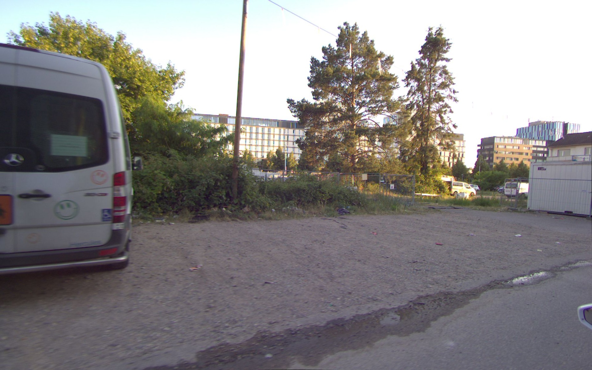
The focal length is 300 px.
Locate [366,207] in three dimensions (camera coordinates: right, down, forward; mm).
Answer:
(3099, 908, 13835)

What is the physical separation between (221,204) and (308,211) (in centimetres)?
329

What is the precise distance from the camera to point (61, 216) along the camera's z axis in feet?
10.4

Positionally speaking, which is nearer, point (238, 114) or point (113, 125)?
point (113, 125)

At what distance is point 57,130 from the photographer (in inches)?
126

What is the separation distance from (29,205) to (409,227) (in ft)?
29.3

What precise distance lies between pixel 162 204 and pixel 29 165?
20.5ft

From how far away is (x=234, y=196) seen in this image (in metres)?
10.3

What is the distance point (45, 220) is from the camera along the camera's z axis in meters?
3.13

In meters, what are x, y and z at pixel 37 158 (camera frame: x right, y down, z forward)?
(-2.67, -0.28, 3.11)

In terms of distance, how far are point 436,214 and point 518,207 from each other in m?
8.64

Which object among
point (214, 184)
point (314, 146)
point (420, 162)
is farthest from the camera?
point (420, 162)

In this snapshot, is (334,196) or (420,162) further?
(420,162)

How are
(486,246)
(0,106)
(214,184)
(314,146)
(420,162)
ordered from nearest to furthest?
(0,106) < (486,246) < (214,184) < (314,146) < (420,162)

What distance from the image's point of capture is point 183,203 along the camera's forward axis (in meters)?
9.03

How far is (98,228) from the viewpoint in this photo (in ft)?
11.1

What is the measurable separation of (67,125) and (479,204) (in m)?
22.0

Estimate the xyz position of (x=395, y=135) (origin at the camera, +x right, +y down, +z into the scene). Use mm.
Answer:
(9972, -5071, 31246)

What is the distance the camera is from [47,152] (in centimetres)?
312

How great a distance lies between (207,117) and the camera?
19.3 metres

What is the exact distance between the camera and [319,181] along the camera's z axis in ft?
47.1

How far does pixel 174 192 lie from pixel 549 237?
452 inches

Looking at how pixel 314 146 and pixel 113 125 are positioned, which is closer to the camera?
pixel 113 125
